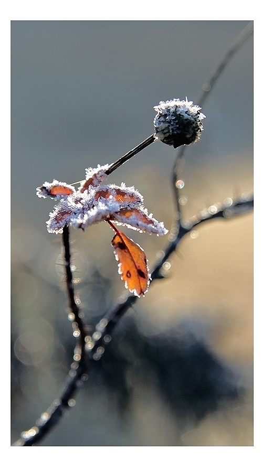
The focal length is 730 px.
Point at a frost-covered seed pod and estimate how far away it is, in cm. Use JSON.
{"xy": [178, 122], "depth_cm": 21.4}
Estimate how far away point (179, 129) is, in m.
0.214
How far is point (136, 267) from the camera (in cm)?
24.2
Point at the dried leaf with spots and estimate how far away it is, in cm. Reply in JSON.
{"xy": [131, 263], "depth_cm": 24.2}
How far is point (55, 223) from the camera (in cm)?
22.2
